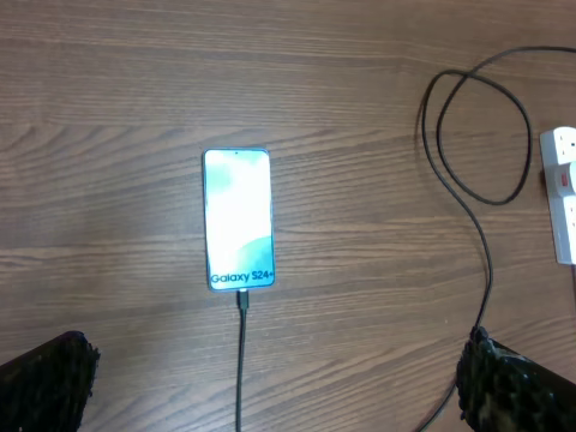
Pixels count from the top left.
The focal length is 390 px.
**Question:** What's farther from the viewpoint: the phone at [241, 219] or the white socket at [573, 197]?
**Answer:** the white socket

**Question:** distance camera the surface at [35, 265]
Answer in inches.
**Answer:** 15.0 inches

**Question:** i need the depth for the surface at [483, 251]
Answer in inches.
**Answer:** 22.0 inches

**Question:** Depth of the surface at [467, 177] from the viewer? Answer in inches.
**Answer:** 22.0 inches

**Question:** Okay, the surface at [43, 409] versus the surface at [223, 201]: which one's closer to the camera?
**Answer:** the surface at [43, 409]

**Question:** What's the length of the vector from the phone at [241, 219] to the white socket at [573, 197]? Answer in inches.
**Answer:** 19.7 inches

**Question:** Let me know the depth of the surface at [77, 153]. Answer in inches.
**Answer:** 15.8 inches

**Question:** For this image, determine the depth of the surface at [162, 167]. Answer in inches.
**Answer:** 16.8 inches

